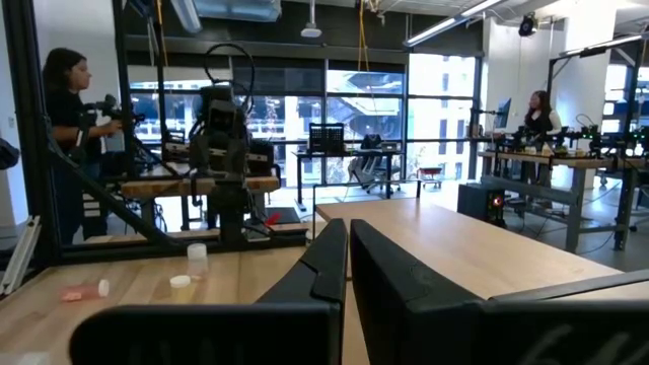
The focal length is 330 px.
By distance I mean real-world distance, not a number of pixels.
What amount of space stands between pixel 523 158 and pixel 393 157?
2085mm

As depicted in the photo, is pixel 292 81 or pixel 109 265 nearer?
pixel 109 265

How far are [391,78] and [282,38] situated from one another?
1.684 meters

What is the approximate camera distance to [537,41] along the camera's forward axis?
4.771 metres

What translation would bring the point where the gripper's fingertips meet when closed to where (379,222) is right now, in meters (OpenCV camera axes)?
(0.068, 0.041, 0.347)

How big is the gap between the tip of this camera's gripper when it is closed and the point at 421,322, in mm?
56

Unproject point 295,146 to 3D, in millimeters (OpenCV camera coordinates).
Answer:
(-390, -471, 4740)

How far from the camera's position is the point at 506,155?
342.4cm

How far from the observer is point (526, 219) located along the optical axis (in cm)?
357.0

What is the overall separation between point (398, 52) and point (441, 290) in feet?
17.121

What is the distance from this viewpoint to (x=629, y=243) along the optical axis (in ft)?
9.766

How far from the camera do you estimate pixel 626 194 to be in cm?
289.0

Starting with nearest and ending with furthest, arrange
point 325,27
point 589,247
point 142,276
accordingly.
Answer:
point 142,276
point 589,247
point 325,27

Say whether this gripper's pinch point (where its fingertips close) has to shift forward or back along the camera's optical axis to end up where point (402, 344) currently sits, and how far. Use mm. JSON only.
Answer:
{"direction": "back", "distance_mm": 47}

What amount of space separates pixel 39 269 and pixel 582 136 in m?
3.673

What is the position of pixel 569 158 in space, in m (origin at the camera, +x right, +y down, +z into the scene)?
(2.122, -0.177, 2.804)

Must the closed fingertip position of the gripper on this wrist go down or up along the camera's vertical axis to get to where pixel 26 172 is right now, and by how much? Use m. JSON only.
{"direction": "up", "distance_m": 0.030}

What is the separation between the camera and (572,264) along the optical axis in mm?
306

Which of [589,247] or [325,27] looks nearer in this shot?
[589,247]

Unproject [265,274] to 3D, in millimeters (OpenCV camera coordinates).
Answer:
(-109, 180, 623)

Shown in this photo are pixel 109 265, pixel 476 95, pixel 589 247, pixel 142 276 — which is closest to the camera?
pixel 142 276

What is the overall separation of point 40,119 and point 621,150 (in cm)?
380.0

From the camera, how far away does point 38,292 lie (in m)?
0.549

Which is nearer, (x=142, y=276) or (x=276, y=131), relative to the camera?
(x=142, y=276)

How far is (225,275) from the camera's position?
619mm

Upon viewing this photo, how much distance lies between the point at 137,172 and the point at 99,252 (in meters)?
1.224

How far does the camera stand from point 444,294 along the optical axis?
6.1 cm
